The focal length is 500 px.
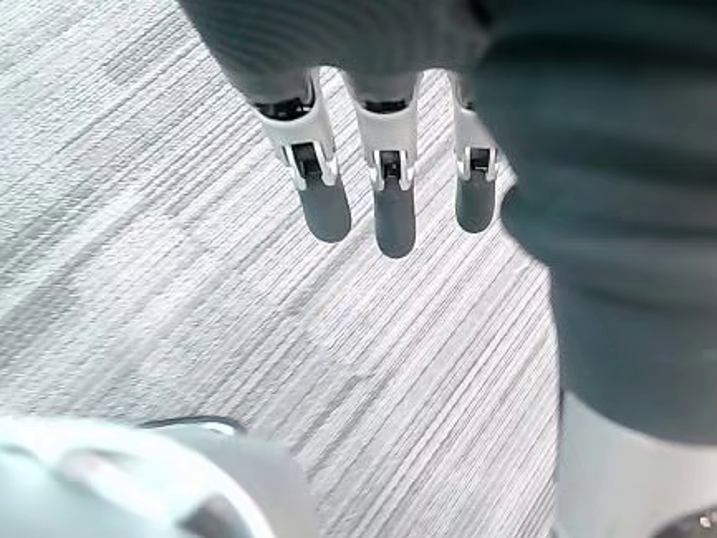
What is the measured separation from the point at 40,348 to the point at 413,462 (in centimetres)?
36.9

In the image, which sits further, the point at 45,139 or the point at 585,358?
the point at 45,139

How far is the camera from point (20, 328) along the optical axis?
46.9 cm

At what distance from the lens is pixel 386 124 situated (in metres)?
0.126

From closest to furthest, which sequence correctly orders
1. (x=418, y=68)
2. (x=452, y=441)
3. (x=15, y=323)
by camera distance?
(x=418, y=68)
(x=15, y=323)
(x=452, y=441)

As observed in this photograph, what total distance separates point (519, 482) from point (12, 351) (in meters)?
0.529

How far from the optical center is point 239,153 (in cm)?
54.8

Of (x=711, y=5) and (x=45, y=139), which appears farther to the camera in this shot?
(x=45, y=139)

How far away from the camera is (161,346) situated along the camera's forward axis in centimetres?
49.3

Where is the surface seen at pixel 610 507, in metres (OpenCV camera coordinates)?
(0.031, 0.030, 0.056)

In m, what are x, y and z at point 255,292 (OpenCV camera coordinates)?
(-0.102, 0.024, 0.525)

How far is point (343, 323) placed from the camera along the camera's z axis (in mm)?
542

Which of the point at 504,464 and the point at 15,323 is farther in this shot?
the point at 504,464

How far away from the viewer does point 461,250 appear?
1.957 feet

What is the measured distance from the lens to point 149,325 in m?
0.495

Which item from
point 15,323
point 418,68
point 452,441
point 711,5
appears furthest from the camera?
point 452,441

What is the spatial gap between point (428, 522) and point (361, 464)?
102 millimetres

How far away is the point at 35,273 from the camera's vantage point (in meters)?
0.480

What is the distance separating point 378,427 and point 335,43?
19.91 inches

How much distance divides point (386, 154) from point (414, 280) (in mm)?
436

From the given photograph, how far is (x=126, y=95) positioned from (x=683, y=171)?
56.9cm

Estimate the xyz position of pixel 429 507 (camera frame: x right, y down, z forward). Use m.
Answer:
(0.079, 0.264, 0.528)

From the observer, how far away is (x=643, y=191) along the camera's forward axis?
4.4 cm
